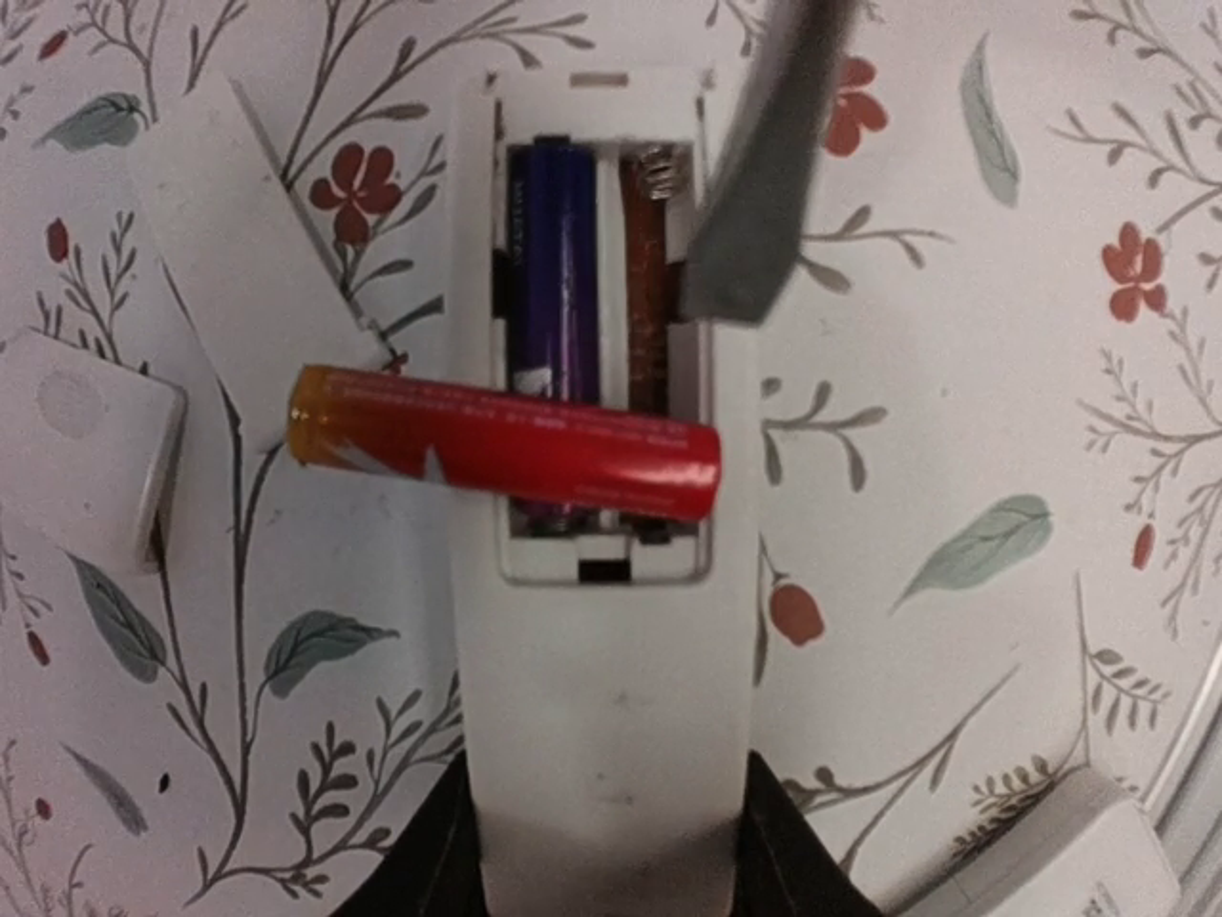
In real life, the red-orange battery seen at (x=520, y=447) is about 44 mm long.
Going straight from the purple-blue battery seen at (x=554, y=199) to the red-orange battery seen at (x=520, y=447) covers 30 mm.
The depth of the purple-blue battery seen at (x=554, y=199) is 71 mm.
